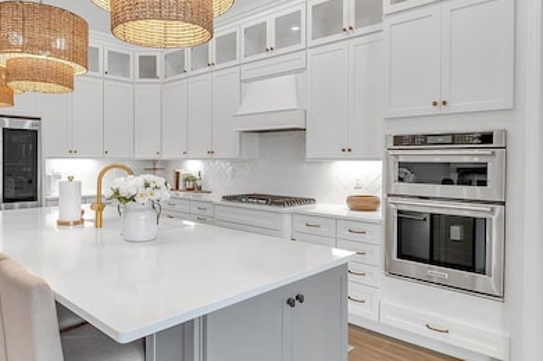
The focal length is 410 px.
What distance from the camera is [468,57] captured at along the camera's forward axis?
2683 millimetres

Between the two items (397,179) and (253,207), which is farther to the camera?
(253,207)

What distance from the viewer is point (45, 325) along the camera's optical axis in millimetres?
1200

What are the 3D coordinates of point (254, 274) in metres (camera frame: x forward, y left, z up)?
(1.52, 0.07, -0.34)

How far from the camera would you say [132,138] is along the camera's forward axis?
5232 millimetres

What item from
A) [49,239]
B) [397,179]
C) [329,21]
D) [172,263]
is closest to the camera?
[172,263]

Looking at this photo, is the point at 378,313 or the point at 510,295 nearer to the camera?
the point at 510,295

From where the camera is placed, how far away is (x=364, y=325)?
329cm

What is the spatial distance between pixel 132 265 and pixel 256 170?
10.2 feet

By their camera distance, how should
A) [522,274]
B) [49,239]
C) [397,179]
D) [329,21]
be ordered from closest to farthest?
[49,239]
[522,274]
[397,179]
[329,21]

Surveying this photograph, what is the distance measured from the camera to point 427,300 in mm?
2917

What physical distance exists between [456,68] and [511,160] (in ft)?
2.19

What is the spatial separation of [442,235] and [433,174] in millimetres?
405

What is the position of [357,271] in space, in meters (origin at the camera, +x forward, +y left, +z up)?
(3.27, -0.65, -0.70)

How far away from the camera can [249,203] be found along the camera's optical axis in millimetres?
3937

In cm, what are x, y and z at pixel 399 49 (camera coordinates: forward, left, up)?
(298, -90, 94)

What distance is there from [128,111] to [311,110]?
8.66 feet

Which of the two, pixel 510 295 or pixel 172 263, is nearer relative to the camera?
pixel 172 263

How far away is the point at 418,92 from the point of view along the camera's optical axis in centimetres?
289

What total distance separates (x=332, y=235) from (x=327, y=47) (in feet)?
5.25

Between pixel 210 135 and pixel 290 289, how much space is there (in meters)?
3.25

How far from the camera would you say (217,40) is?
4558 millimetres

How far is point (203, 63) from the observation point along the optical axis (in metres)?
4.74
